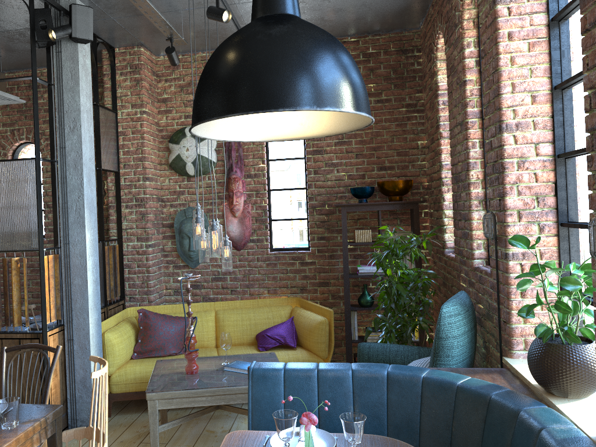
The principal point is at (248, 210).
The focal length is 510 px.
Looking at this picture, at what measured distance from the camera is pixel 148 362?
434cm

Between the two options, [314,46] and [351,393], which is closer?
[314,46]

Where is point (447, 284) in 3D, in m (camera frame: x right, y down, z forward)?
(1.60, 0.60, 4.14)

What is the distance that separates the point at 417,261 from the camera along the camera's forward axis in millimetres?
4603

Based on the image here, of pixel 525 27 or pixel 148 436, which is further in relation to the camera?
pixel 148 436

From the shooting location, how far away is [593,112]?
167cm

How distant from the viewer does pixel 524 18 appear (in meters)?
2.60

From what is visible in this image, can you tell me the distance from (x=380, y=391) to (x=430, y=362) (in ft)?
1.39

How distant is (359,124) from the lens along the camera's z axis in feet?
5.10

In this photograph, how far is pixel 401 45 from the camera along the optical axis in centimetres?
496

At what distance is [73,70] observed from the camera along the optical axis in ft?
12.9

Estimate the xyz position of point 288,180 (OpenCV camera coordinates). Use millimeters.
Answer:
(402, -304, 5281)

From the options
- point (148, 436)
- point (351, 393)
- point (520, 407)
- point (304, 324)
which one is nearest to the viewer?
point (520, 407)

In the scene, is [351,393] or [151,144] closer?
[351,393]

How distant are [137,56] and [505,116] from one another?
3592 mm

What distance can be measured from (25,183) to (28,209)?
19 cm

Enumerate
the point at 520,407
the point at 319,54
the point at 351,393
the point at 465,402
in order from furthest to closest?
the point at 351,393
the point at 465,402
the point at 520,407
the point at 319,54

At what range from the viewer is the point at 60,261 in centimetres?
395

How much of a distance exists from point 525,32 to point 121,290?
4006mm

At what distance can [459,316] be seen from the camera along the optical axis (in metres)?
2.76

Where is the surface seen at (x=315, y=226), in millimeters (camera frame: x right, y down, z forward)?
(657, 158, 5116)

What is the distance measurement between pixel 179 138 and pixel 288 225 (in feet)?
4.67

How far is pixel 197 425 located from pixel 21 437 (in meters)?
2.00
